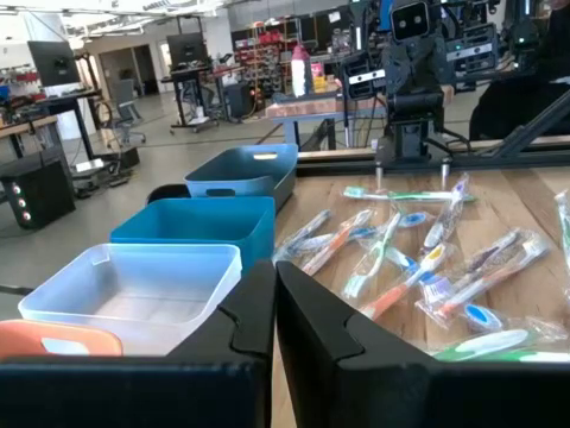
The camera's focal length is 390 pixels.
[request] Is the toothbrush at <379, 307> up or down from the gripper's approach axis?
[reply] down
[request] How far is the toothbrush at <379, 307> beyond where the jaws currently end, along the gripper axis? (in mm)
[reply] ~216 mm
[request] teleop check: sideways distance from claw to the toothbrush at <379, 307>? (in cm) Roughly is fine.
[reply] 12 cm right
